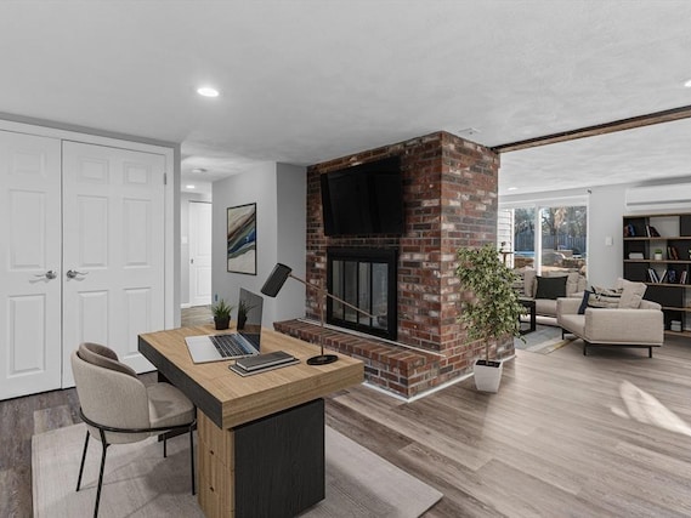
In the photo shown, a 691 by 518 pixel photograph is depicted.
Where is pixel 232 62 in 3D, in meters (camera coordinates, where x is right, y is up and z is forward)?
(-0.62, 1.09, 2.22)

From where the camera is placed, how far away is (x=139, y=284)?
3.81 metres

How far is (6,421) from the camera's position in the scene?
2.87 m

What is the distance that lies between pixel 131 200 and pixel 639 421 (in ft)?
14.9

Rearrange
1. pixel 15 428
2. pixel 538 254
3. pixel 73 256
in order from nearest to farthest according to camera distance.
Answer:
pixel 15 428 → pixel 73 256 → pixel 538 254

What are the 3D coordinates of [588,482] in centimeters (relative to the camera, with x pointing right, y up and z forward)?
(130, -119, 207)

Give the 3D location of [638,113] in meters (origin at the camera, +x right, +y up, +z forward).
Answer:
(2.19, 1.09, 2.89)

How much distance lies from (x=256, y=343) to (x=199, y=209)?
6676mm

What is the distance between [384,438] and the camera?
8.41 feet

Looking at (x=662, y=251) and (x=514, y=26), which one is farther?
(x=662, y=251)

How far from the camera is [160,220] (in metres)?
3.91

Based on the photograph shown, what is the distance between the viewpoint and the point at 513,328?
3.31 metres

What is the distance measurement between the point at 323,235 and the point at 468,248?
1782mm

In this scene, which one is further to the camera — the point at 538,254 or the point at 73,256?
the point at 538,254

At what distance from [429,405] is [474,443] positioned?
61 cm

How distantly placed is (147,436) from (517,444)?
2121 millimetres

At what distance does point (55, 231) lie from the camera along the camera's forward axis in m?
3.39

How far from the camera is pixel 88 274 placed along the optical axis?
3557 millimetres

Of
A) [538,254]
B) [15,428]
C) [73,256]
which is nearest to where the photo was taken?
[15,428]

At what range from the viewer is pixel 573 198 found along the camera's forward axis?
679cm

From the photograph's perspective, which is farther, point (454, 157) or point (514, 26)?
point (454, 157)

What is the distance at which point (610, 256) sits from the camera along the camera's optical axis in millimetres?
6308

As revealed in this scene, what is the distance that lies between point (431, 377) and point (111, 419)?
2421 mm
